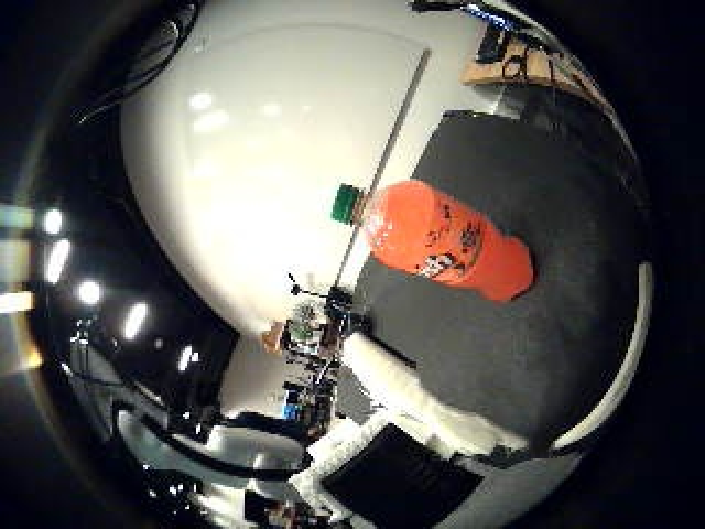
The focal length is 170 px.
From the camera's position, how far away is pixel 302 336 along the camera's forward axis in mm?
1615

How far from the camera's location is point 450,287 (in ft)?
0.89

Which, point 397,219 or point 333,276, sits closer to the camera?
point 397,219

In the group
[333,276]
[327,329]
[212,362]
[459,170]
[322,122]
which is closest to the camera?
[459,170]

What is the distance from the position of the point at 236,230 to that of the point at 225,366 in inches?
250.66

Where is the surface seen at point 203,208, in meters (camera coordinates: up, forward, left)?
(0.466, 1.143, 1.294)

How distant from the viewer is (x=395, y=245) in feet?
0.37

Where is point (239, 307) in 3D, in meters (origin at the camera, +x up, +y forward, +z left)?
(-0.907, 2.836, 2.155)

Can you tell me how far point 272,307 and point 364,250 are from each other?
1.89 meters

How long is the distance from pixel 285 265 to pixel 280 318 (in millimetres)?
1551

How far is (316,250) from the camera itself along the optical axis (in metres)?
1.23

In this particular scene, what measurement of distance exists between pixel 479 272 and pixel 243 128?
1.13m

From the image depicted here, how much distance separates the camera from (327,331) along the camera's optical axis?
1.67 m

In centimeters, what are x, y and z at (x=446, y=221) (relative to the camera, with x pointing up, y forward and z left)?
(2.6, 9.8, -6.2)

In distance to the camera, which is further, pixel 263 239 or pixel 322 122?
pixel 263 239

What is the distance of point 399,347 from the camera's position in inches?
14.50

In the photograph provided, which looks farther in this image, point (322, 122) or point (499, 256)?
point (322, 122)

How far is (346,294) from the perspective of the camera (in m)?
1.55

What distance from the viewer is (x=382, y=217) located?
0.363ft

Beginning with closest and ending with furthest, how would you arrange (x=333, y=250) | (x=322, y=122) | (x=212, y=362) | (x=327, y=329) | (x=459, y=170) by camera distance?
(x=459, y=170) → (x=322, y=122) → (x=333, y=250) → (x=327, y=329) → (x=212, y=362)

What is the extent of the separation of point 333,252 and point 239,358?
6.48m

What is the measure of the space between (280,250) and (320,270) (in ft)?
1.20

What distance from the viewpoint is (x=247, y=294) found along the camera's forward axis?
7.194 ft
